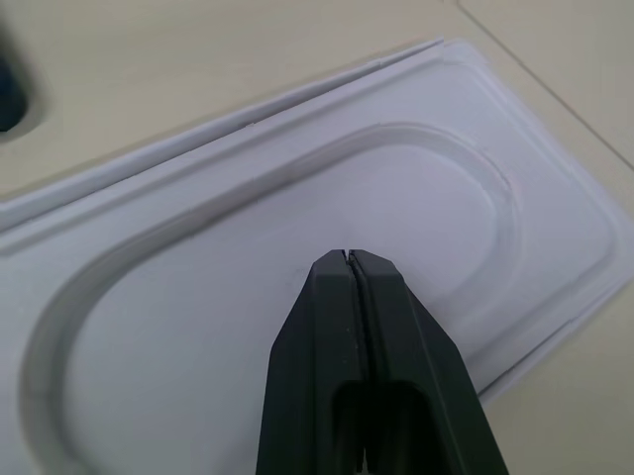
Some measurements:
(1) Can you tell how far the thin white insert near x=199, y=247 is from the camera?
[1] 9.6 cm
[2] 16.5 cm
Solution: [1]
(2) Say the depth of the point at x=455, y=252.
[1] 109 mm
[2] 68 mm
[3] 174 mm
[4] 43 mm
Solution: [1]
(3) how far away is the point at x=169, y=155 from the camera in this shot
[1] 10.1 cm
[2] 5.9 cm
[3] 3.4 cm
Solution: [1]
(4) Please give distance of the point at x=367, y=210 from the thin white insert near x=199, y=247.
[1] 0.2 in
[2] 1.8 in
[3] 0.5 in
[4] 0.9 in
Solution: [2]
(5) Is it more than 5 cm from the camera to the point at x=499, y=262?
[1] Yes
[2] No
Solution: [1]
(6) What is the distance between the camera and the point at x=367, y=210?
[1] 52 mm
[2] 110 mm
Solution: [2]
